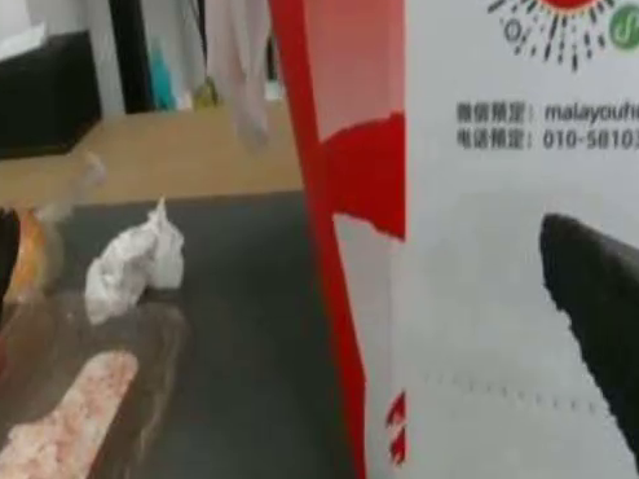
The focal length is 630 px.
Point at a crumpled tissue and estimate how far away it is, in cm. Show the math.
Pixel: (135, 266)
Endpoints: (86, 281), (182, 238)
Size in pixels = √((182 − 86)² + (281 − 238)²) = 105 px
Real size ≈ 8.5 cm
Distance = focal length × real size ÷ size in pixels = 630 × 8.5 ÷ 105 = 51.0 cm
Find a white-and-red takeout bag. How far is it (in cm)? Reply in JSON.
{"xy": [593, 155], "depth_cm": 18.0}
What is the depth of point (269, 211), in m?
0.572
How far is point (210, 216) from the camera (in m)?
0.581
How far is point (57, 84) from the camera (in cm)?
80.6
